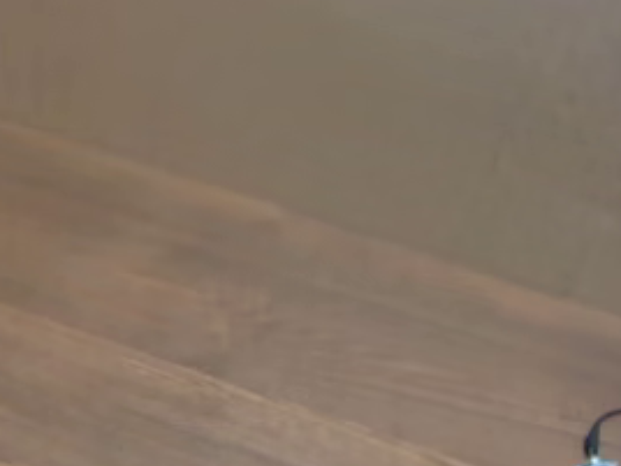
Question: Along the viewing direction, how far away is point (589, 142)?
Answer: 36.2in

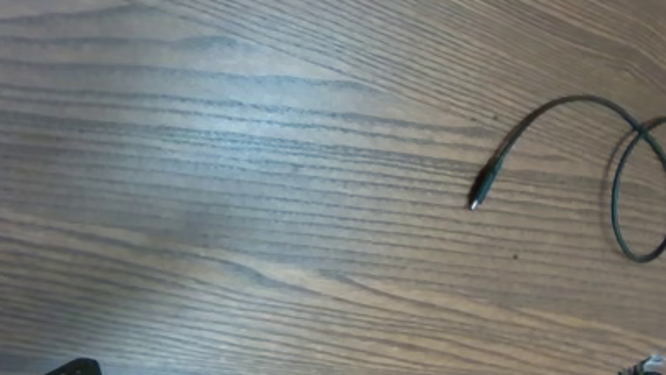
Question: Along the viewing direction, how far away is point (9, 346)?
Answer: 11.2in

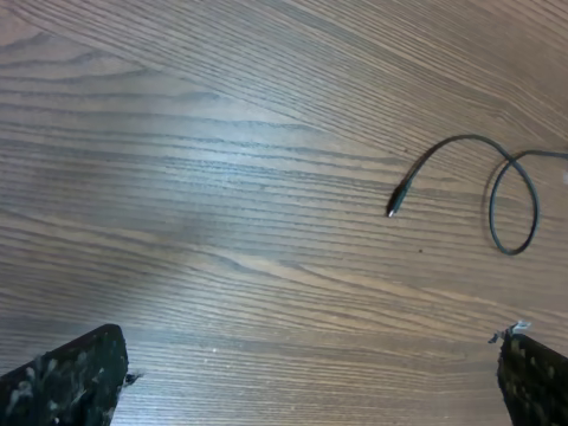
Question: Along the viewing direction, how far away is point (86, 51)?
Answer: 11.0in

